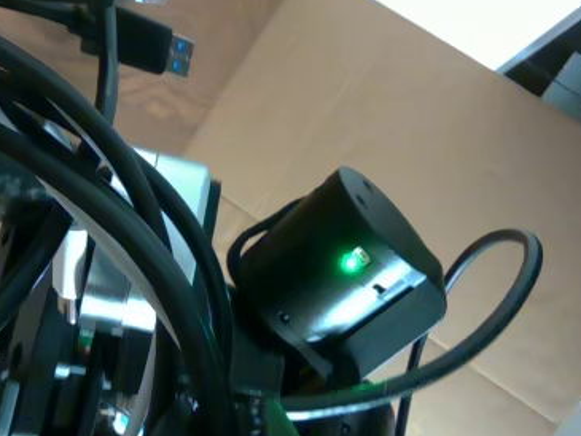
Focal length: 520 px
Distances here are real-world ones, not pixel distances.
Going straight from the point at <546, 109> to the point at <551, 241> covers 209 mm.
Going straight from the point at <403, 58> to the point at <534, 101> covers 214 mm.
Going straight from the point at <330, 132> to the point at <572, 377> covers 559 mm.
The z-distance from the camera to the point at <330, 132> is 896 mm.
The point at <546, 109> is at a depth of 876 mm.
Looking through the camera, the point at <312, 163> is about 899 mm away.
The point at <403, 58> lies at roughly 887 mm from the camera.
